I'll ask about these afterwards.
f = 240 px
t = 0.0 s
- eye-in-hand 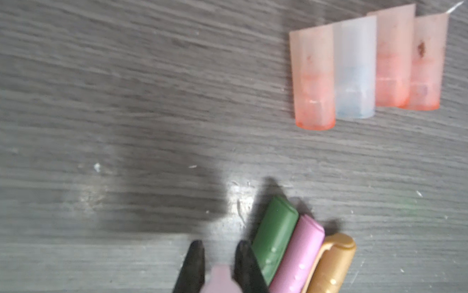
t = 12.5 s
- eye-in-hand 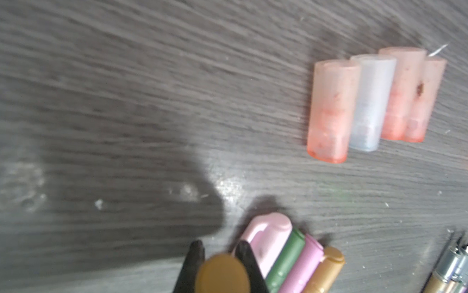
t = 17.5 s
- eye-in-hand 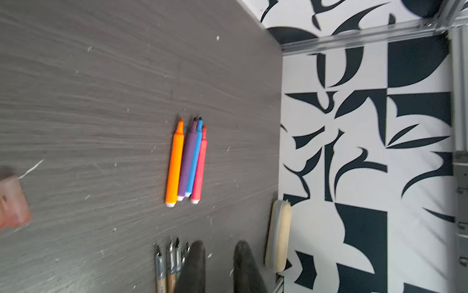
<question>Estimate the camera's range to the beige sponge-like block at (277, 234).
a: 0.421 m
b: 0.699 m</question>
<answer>b</answer>
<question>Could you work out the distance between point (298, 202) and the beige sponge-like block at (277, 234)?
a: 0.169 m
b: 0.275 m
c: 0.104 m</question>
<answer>a</answer>
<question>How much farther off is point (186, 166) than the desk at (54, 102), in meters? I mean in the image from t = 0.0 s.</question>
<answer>0.021 m.</answer>
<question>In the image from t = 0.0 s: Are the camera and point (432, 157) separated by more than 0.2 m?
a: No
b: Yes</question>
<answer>a</answer>
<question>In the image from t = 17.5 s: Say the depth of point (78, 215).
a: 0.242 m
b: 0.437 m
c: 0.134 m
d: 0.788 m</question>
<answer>a</answer>
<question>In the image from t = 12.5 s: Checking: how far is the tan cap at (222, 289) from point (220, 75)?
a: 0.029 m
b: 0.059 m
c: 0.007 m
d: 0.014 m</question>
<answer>b</answer>
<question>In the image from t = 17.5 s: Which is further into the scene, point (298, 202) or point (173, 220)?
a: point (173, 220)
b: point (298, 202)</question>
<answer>b</answer>
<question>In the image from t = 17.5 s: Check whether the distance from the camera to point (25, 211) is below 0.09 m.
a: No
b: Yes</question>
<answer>a</answer>
